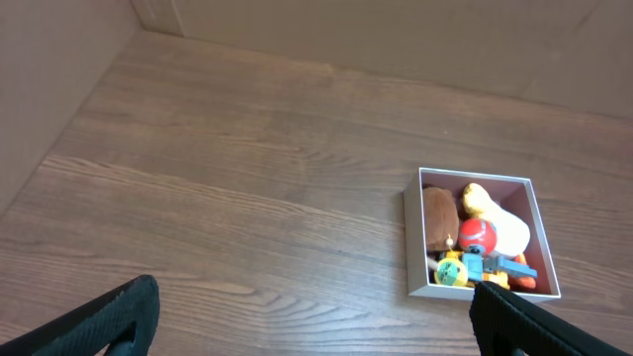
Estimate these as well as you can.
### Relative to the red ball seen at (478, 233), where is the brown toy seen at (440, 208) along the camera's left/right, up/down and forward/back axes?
2 inches to the left, then 2 inches up, then 1 inch forward.

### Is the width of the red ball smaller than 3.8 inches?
Yes.

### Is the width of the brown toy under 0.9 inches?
No.

